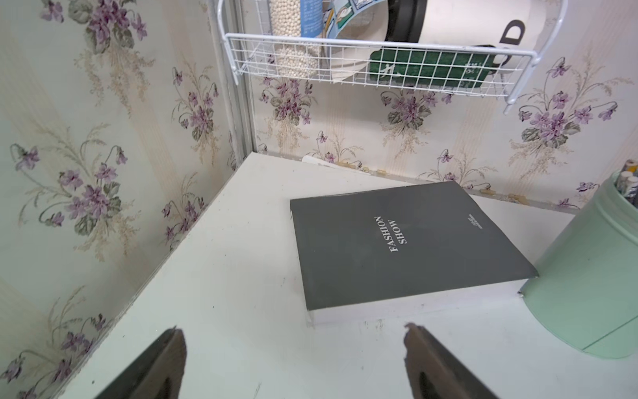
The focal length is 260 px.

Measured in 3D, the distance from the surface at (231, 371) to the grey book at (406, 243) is 24.6 cm.
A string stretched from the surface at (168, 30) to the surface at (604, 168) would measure 70.2 cm.
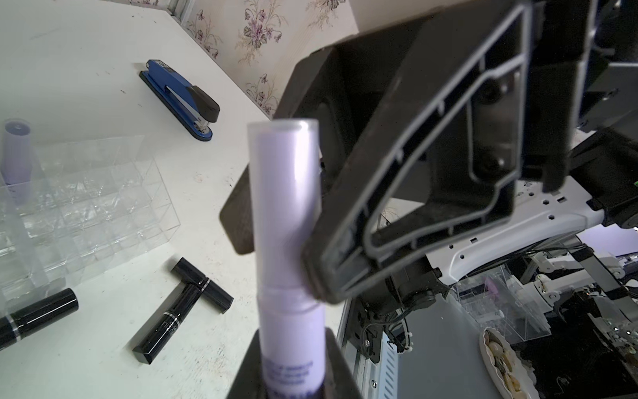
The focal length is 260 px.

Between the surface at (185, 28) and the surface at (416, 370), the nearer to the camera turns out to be the surface at (416, 370).
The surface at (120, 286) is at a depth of 25.5 cm.
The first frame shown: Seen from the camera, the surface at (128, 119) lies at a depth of 32.3 cm.
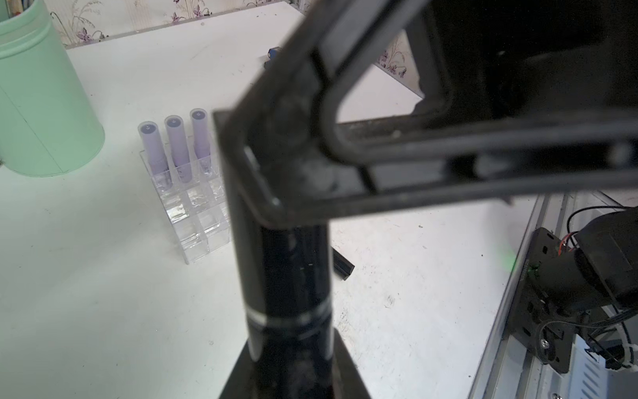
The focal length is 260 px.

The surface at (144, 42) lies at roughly 44.7 cm from the camera.
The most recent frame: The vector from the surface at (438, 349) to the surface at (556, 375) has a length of 14.7 cm.
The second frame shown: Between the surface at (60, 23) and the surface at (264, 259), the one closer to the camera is the surface at (264, 259).
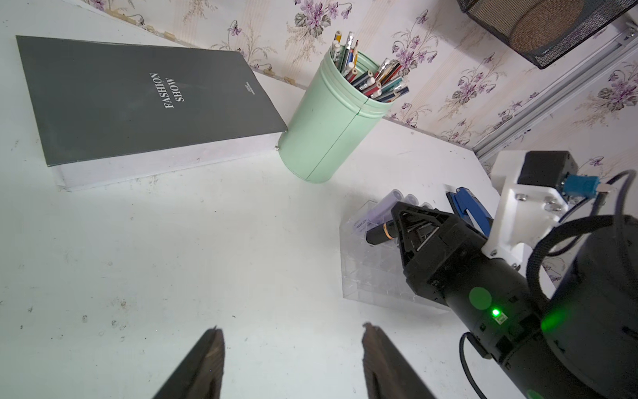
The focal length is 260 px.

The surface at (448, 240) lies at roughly 22.9 cm from the camera.
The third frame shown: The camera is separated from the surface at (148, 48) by 44.1 cm.
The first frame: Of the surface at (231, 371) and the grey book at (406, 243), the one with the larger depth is the grey book at (406, 243).
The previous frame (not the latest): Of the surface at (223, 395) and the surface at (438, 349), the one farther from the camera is the surface at (438, 349).
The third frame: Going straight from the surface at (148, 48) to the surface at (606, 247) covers 69.8 cm.
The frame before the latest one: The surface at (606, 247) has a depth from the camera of 32.0 cm.
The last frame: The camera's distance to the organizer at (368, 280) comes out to 37.3 cm.
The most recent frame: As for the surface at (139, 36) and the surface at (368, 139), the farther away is the surface at (368, 139).
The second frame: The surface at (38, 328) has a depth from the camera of 19.3 cm.
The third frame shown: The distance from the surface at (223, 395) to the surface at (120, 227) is 29.0 cm.
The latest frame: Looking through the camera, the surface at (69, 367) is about 18.8 cm away.
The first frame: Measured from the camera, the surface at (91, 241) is 30.6 cm away.
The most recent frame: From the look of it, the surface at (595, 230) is 15.0 cm from the camera.
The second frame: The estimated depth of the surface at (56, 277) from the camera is 22.2 cm.
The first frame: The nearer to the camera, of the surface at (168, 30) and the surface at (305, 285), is the surface at (305, 285).
